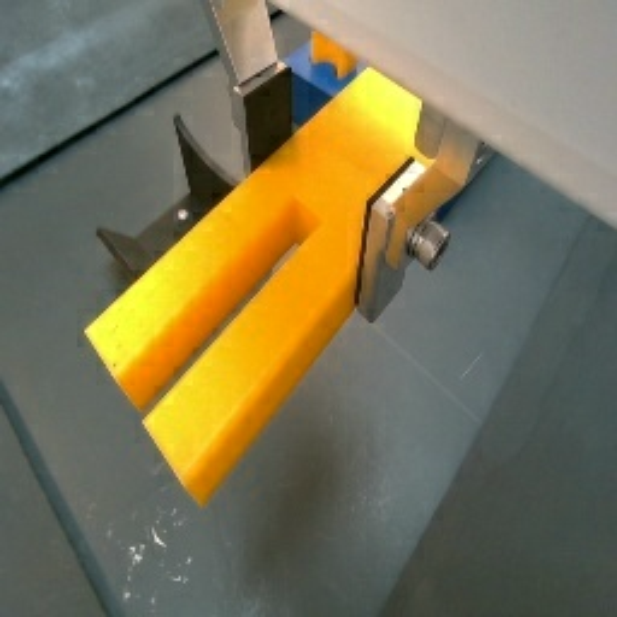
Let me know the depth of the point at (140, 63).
492 millimeters.

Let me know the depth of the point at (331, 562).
249 millimeters.

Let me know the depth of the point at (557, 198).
408 millimeters.

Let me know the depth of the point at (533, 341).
312 millimeters.

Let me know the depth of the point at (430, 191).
110 millimeters.

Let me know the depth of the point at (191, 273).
130 millimeters.

